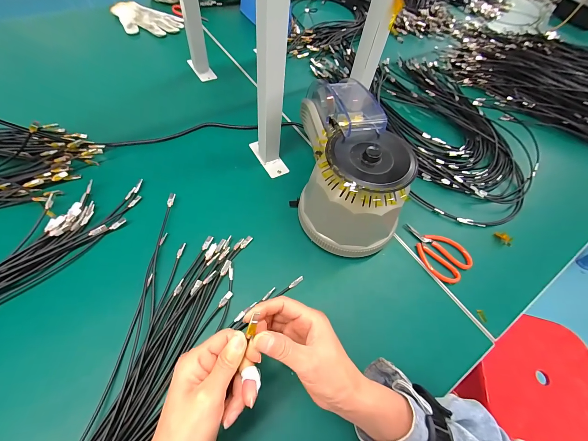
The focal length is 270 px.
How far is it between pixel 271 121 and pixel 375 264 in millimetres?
283

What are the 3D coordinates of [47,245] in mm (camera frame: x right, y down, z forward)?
(-354, 36, 384)

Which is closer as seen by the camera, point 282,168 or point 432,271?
point 432,271

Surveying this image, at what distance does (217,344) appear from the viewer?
23.9cm

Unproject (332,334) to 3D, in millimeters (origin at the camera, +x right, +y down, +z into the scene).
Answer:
(38, 111, 260)

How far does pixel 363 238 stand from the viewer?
0.402m

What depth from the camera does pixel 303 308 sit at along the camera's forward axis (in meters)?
0.266

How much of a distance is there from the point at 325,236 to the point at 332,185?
0.288 ft

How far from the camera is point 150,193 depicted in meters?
0.454

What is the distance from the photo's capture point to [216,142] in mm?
533

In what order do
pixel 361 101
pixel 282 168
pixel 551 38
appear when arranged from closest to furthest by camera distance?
pixel 361 101
pixel 282 168
pixel 551 38

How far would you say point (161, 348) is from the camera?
1.091 feet

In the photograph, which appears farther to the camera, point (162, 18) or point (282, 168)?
point (162, 18)

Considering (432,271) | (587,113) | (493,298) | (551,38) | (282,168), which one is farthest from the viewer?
(551,38)

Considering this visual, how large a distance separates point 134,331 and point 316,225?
0.928 ft

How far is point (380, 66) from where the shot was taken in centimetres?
74.5

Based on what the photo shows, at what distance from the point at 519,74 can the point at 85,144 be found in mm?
1030

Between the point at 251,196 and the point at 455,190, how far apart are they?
40.2 centimetres

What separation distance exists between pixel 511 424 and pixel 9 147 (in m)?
1.201

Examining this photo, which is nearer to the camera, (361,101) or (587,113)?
(361,101)

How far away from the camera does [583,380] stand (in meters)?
0.609

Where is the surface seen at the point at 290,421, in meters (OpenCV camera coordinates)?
(-0.004, 0.234, 0.311)

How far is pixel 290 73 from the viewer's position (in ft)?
2.295
